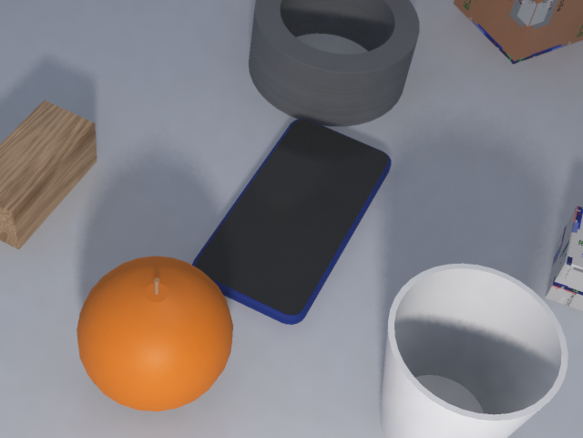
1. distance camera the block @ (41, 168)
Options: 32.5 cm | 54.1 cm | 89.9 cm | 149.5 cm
54.1 cm
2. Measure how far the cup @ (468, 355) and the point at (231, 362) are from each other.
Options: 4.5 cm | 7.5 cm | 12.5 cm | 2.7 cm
12.5 cm
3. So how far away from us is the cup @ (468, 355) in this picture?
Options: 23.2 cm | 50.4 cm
50.4 cm
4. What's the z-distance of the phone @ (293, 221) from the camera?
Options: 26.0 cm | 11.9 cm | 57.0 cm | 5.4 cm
57.0 cm
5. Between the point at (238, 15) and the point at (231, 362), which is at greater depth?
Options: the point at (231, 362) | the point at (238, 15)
the point at (238, 15)
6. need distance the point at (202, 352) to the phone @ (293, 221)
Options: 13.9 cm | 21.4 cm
13.9 cm
